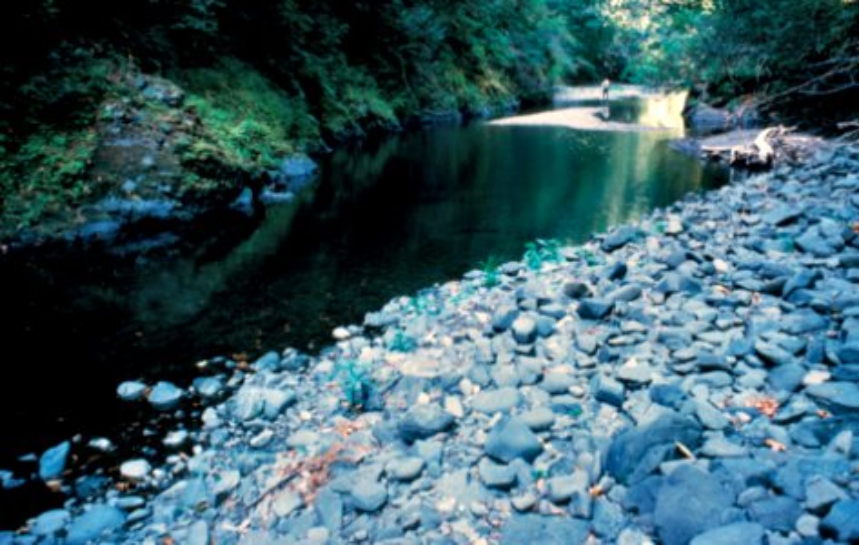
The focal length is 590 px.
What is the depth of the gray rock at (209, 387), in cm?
422.3
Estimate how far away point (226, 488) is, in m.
3.150
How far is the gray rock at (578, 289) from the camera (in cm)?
444.1
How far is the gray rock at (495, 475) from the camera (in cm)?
259.9
